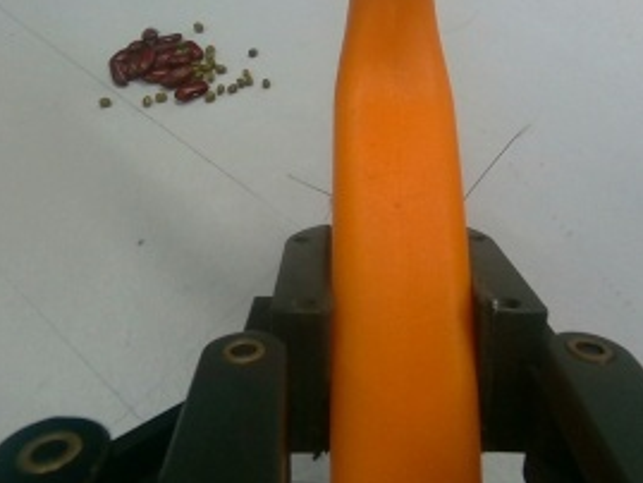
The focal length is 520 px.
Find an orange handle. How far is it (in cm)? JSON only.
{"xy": [405, 369], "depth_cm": 7.8}
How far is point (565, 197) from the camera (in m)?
0.225
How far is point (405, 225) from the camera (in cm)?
8.7
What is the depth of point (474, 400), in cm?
7.7
